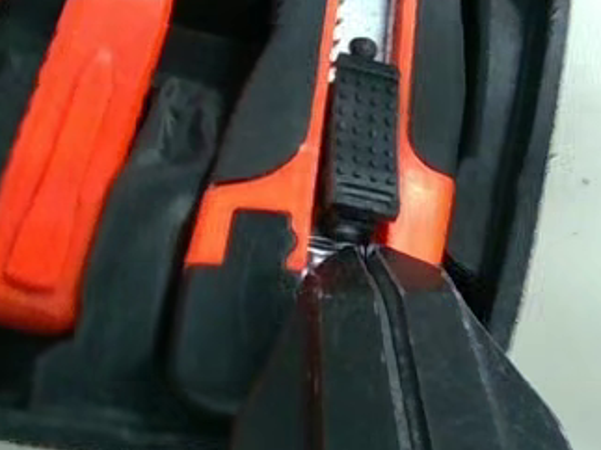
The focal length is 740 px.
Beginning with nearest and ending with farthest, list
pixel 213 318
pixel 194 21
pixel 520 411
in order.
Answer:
pixel 520 411 < pixel 213 318 < pixel 194 21

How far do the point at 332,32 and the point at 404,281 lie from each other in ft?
0.178

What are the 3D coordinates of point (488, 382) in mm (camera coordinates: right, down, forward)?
(17, 15, 67)

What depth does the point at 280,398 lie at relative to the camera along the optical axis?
0.069 m

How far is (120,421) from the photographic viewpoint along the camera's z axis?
0.100 meters

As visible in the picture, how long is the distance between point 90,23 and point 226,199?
3.9 centimetres

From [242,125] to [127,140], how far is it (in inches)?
0.73

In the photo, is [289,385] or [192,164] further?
[192,164]

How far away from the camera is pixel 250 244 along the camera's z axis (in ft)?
0.351

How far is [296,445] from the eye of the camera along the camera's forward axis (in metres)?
0.064

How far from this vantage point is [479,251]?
0.123 m

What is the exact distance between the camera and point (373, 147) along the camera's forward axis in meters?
0.118

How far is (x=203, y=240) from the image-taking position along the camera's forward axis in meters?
0.107

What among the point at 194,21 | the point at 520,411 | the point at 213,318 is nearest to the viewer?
the point at 520,411

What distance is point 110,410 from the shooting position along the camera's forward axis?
10.1cm

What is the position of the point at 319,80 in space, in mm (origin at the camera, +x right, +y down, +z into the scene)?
(3, -23, 119)

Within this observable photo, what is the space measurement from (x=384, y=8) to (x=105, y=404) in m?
0.084

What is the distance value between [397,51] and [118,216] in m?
0.056

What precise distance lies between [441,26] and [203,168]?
0.171 feet

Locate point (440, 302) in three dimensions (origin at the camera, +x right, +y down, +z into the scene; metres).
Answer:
(0.015, 0.008, 0.079)

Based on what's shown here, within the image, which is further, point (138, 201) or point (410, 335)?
point (138, 201)

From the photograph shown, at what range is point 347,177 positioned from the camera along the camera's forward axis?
115mm
